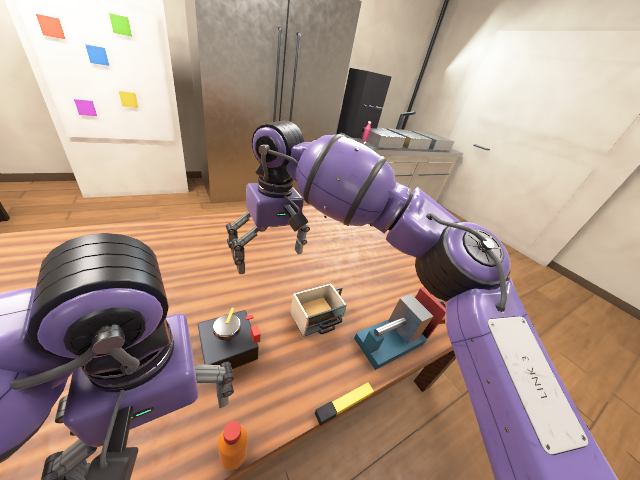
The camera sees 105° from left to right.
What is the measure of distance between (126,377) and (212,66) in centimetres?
265.3

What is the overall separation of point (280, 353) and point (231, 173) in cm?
247.3

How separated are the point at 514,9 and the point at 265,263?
4.307 metres

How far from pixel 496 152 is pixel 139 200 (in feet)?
14.380

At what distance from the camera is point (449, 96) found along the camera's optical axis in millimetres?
3773

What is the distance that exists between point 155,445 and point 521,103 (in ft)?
13.930

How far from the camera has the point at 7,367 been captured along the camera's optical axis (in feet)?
0.478

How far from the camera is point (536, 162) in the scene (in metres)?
2.937

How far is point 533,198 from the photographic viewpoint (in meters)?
3.012

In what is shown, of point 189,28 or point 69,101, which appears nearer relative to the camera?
point 69,101

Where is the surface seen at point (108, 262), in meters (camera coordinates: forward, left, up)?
(0.161, 0.138, -0.015)

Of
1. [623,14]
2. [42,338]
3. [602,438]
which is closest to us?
[42,338]

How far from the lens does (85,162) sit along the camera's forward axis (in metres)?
2.351

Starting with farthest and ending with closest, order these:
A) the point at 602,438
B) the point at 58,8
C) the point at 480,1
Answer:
the point at 480,1 → the point at 58,8 → the point at 602,438

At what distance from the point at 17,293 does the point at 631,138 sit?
3923 mm

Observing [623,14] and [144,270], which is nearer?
[144,270]

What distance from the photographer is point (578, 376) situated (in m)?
1.792

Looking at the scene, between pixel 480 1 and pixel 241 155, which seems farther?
pixel 480 1

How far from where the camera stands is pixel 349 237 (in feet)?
4.180

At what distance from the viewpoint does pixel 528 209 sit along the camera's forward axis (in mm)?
3070

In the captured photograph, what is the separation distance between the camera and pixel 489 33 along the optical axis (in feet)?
10.545

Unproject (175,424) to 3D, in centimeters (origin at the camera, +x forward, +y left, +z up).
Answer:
(53.4, 31.3, -39.9)

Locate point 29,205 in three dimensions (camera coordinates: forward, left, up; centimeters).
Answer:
(225.7, 265.6, 31.5)
